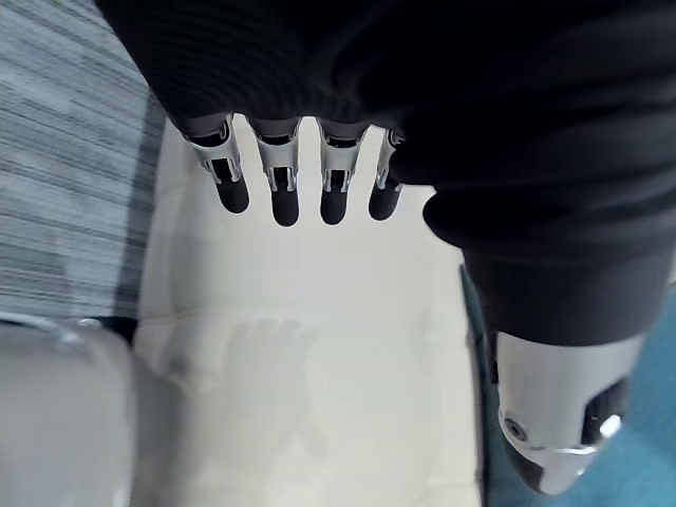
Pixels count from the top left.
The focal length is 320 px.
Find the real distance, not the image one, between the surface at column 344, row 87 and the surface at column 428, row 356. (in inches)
16.7in
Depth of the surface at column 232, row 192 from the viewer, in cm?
Depth: 15.3cm.
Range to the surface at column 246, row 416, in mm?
Around 264mm.
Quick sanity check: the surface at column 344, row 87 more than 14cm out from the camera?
No.
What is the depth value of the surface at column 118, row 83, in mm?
Roughly 589mm.
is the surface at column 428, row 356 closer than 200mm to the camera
No.
